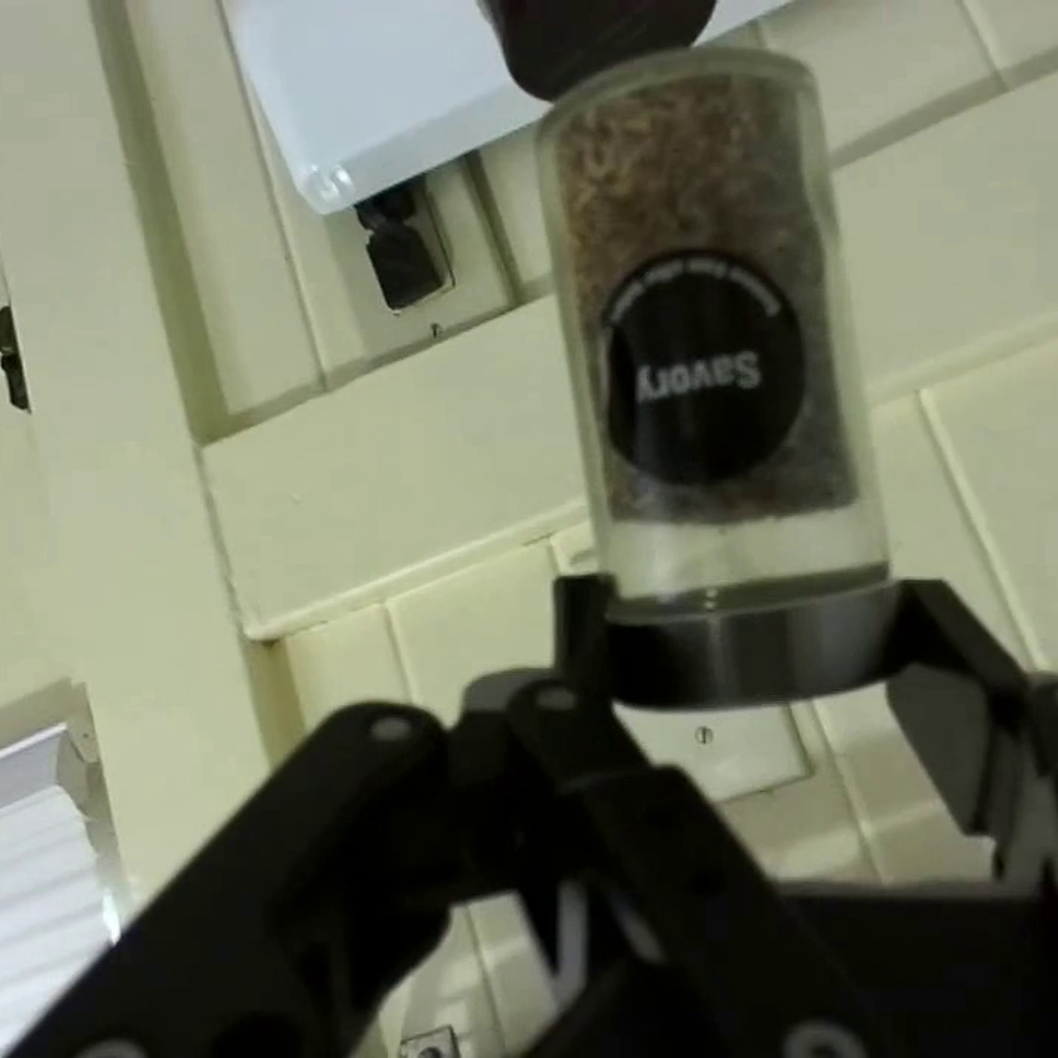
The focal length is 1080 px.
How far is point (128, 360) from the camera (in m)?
0.552
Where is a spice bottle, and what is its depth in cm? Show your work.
Location: (722, 409)
Endpoints: (569, 350), (848, 308)
Size in the image = √((848 - 569)² + (350 - 308)²) = 282 px
True size ≈ 4.0 cm
Depth = focal length × true size / size in the image = 1080 × 4.0 / 282 = 15.3 cm
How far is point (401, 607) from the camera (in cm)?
50.1
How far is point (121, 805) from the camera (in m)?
0.512
